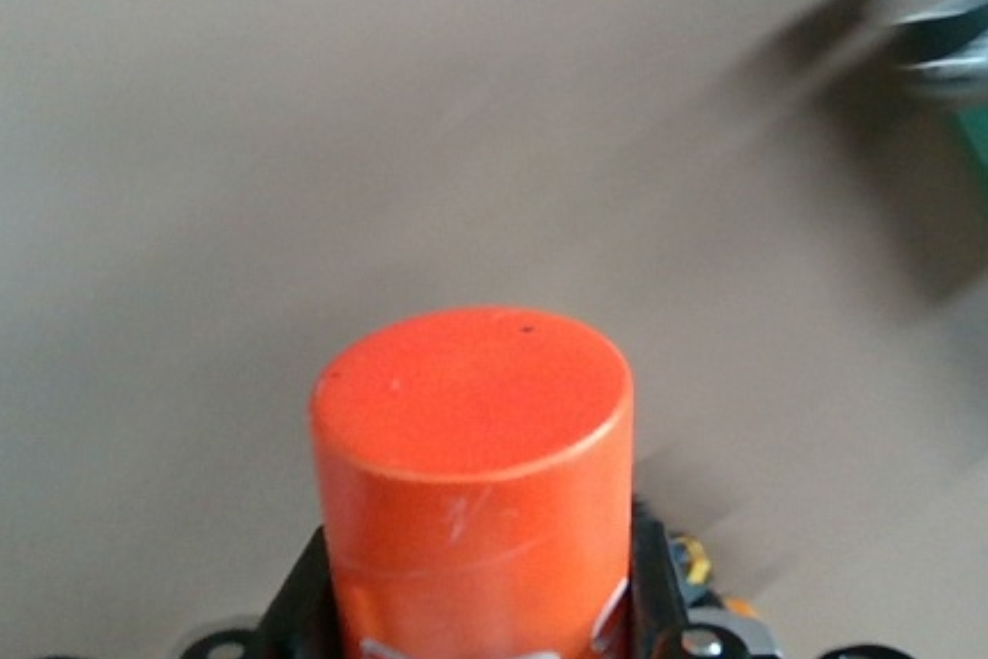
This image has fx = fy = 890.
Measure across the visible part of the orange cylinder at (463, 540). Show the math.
Physical size ≈ 4.3 cm
Edge pixels: (328, 540), (630, 540)
Size in the image = 630 − 328 = 302 px
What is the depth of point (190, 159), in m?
0.234
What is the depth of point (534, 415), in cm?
12.1
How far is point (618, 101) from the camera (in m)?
0.252
